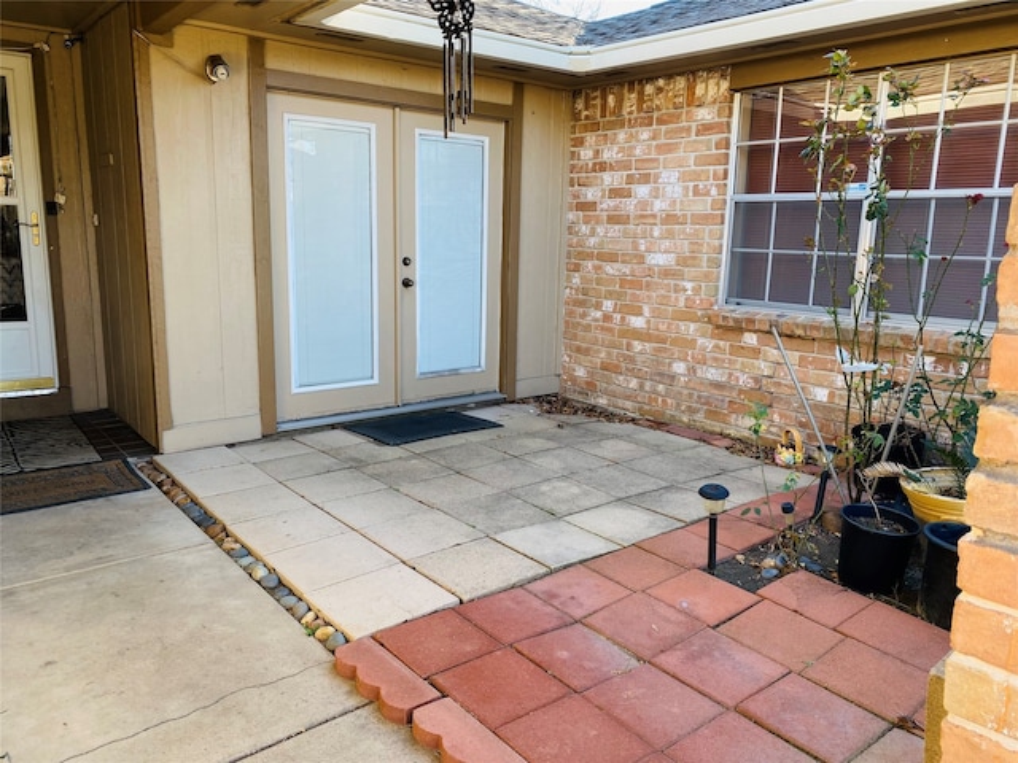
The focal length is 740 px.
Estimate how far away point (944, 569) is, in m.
2.54
